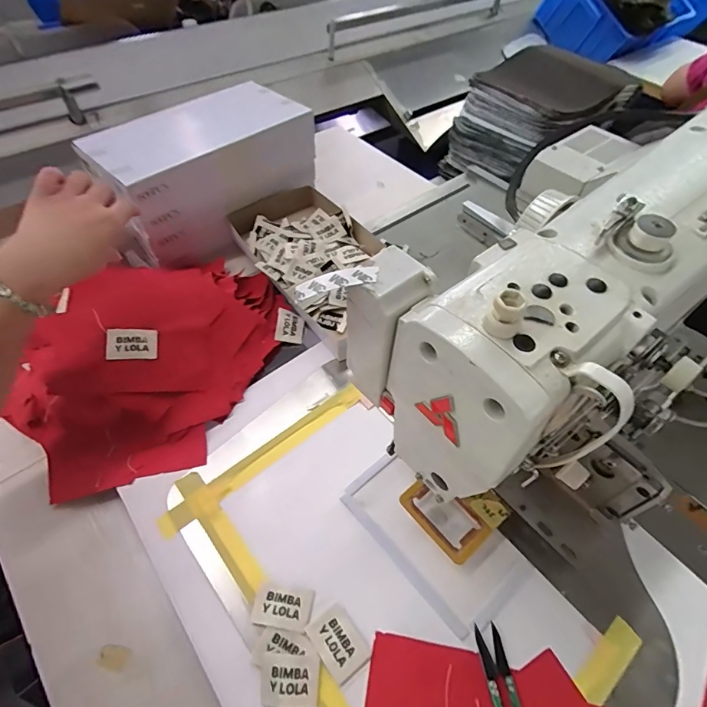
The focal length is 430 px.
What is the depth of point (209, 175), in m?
0.606
